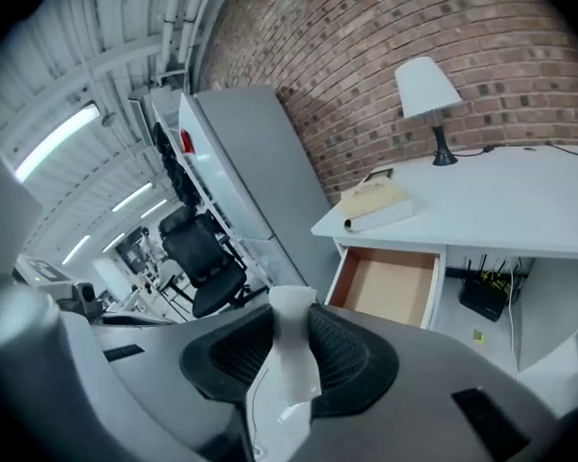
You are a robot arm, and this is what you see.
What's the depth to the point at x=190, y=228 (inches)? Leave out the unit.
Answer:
51.3
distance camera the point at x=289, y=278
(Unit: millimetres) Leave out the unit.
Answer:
989
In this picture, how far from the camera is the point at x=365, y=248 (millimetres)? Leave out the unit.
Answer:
479
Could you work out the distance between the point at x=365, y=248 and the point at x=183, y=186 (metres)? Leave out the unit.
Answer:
1.246
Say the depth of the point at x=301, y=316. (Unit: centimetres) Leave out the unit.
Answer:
9.9
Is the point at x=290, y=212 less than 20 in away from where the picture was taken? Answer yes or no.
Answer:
No
